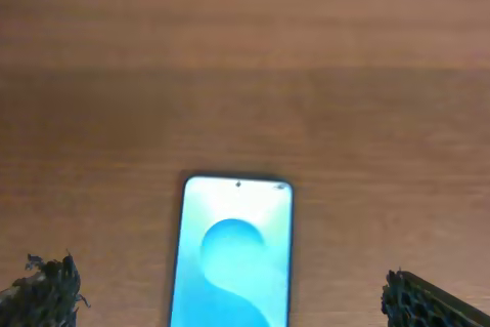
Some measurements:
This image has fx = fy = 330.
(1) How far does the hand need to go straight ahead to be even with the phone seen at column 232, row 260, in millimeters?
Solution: 104
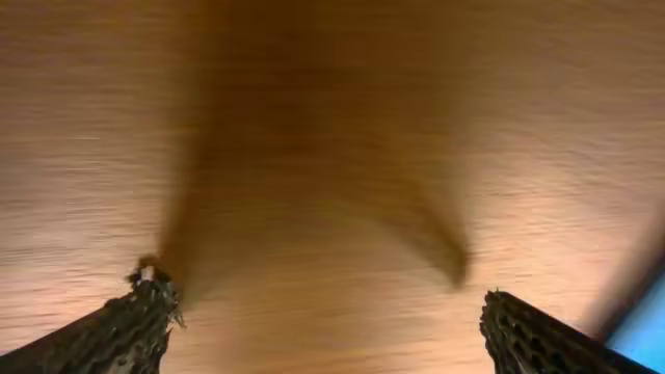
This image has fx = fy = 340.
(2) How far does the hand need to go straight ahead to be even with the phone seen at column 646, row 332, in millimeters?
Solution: 12
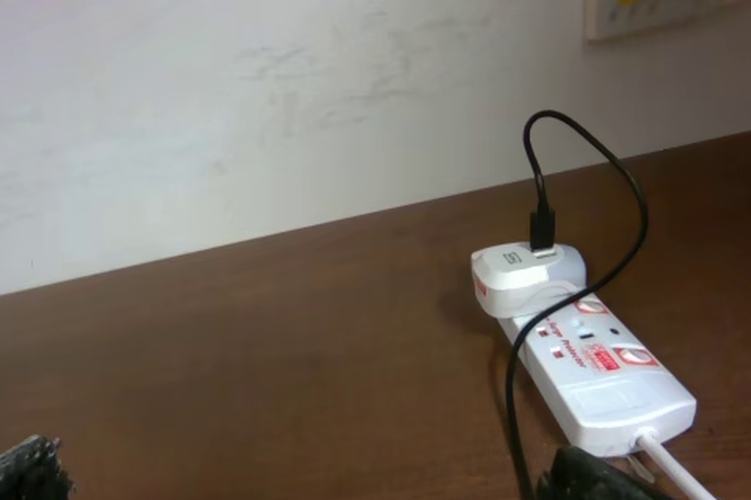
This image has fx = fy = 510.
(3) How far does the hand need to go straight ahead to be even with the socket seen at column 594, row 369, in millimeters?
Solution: 175
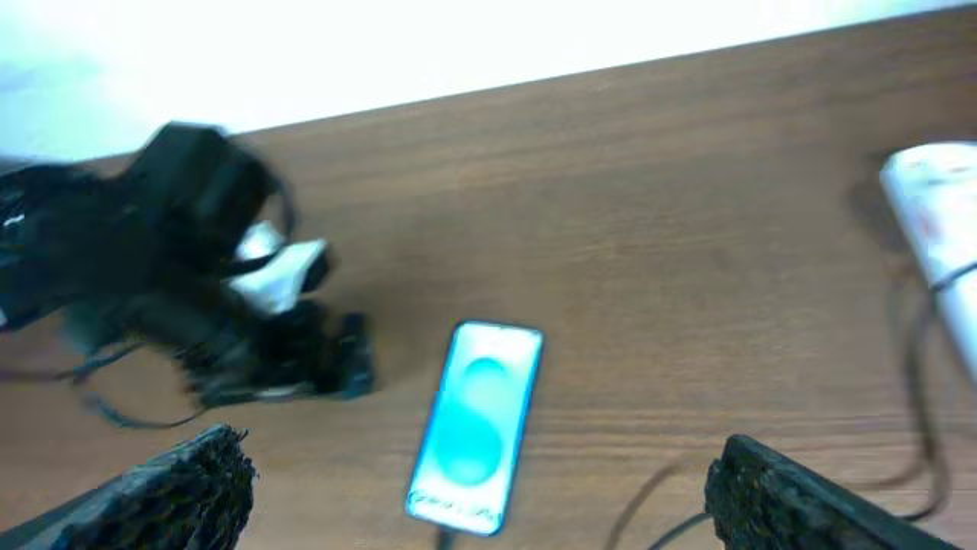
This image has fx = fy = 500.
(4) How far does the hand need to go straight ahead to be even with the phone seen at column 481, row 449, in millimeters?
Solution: 217
